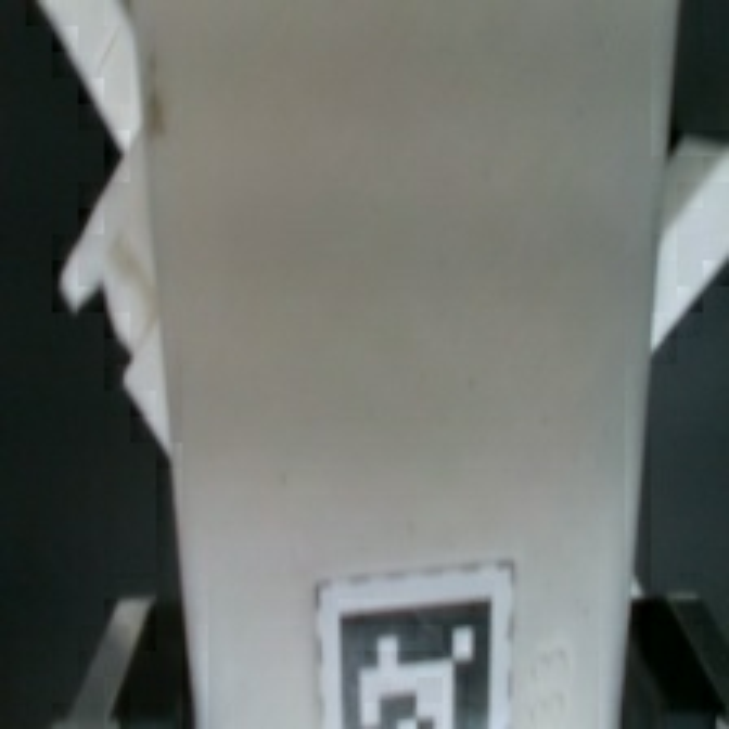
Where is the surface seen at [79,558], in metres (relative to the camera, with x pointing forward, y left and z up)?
(0.251, 0.141, -0.055)

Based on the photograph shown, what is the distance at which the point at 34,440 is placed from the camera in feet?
0.784

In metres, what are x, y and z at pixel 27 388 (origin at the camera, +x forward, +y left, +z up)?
(0.234, 0.155, -0.008)

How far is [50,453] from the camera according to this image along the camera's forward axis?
0.788 ft

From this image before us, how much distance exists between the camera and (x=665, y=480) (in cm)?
25.0

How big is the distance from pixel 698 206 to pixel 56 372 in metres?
0.272

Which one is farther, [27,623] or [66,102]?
[27,623]

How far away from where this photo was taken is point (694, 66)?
21.4 cm

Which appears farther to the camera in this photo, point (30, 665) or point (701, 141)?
point (30, 665)

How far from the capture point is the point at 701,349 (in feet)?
0.778

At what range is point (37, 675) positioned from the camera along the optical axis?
26.4 centimetres

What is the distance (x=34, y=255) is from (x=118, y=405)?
1.95 inches

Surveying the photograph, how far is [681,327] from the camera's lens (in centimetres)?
23.5

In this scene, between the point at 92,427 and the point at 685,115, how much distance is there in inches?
10.72

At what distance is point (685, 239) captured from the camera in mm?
201

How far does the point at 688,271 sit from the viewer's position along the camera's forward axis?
0.203 meters

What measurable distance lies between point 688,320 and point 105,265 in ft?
0.782

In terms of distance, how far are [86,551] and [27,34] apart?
0.438 feet

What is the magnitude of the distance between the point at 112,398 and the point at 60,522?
1.86 inches

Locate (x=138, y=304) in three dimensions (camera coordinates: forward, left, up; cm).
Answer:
(9.5, 4.2, 0.6)
